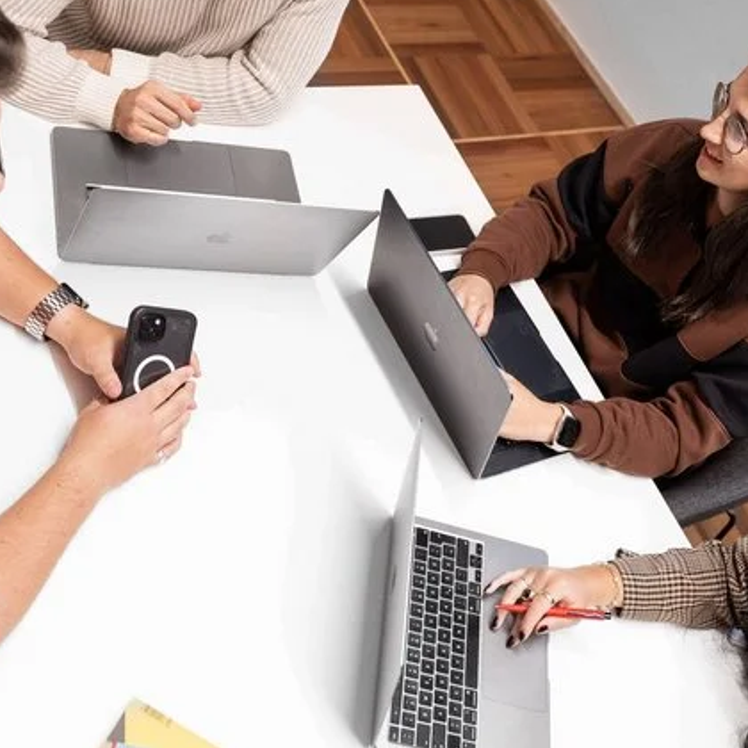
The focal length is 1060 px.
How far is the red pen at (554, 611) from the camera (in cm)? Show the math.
Opposite edges: (497, 605), (612, 616)
Physical size parallel to the image plane ~ 13.6 cm
Size in pixels = sqrt((612 - 497)**2 + (616 - 605)**2) = 116 px
Distance from the camera = focal length * physical size / size in pixels = 1060 * 13.6 / 116 = 124.3 cm
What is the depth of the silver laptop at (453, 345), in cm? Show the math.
Opposite edges: (384, 190), (538, 462)
Physical size parallel to the image plane ~ 40.8 cm
Size in pixels = sqrt((538 - 384)**2 + (462 - 190)**2) = 313 px
Distance from the camera = focal length * physical size / size in pixels = 1060 * 40.8 / 313 = 138.2 cm
